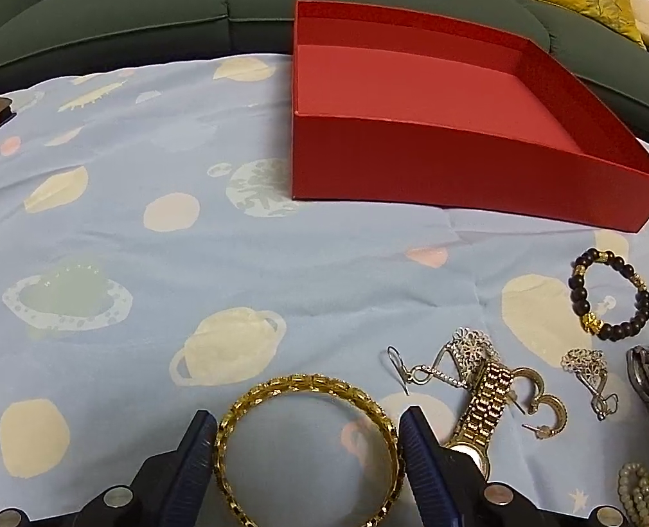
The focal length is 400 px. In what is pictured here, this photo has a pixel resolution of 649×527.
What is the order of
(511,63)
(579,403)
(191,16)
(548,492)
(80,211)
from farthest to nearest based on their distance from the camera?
(191,16) > (511,63) > (80,211) > (579,403) > (548,492)

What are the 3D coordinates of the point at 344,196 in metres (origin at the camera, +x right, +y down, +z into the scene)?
(0.010, -0.034, 0.199)

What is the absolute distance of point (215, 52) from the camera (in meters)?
0.783

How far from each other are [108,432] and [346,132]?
0.509 ft

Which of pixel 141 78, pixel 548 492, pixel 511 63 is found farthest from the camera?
pixel 511 63

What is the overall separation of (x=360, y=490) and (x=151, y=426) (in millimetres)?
77

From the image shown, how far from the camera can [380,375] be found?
0.474 feet

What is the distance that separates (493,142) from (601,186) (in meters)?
0.082

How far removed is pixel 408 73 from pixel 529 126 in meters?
0.114

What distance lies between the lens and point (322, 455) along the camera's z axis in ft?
0.405

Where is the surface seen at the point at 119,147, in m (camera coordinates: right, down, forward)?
(-0.131, -0.079, 0.227)

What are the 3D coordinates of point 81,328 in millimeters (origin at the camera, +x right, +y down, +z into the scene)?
(-104, 25, 146)

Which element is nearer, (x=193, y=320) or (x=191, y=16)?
(x=193, y=320)

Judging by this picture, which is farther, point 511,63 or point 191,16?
point 191,16

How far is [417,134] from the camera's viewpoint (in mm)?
171

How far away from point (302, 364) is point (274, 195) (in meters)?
0.095

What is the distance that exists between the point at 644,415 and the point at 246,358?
189 millimetres

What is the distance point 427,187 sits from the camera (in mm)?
196

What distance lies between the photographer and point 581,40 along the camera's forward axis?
717 millimetres

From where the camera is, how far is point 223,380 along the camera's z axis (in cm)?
13.8

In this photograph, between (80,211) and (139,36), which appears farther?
(139,36)

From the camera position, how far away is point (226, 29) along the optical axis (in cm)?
73.1

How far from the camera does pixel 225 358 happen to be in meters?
0.143
